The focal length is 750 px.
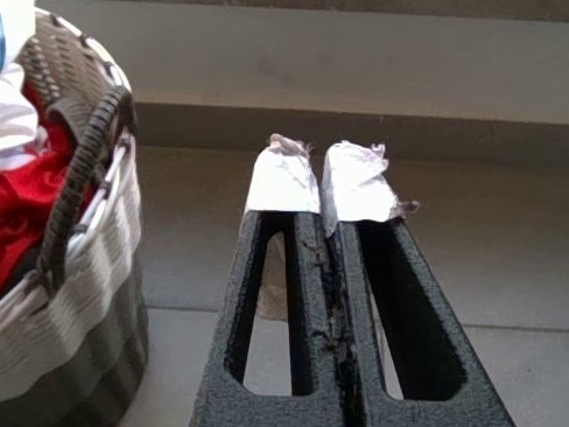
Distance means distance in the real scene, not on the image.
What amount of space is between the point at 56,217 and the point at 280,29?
45.4cm

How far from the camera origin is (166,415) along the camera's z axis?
0.74 meters

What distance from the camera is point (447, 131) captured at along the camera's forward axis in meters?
0.89

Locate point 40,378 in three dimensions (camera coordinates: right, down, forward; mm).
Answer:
(-170, 115, 518)

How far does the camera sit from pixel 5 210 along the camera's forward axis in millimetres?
461

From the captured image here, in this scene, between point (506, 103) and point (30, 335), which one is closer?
point (30, 335)

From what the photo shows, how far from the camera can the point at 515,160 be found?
900mm

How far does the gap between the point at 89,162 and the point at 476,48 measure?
1.745 ft

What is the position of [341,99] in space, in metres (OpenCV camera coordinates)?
(0.065, -0.132, 0.880)

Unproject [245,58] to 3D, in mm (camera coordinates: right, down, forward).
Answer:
(-45, -173, 838)

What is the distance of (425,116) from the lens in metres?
0.88

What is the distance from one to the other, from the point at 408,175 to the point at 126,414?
413 millimetres

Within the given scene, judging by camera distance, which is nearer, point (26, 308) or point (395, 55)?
point (26, 308)

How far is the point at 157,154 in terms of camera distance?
0.94 m

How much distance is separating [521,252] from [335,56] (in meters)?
0.29

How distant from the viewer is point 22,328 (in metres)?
0.45

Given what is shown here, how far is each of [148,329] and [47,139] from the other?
312mm

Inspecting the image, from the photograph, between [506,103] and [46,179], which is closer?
[46,179]

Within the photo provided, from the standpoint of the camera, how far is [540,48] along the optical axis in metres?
0.81

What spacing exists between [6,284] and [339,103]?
1.706 ft

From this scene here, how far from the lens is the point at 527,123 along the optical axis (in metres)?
0.87
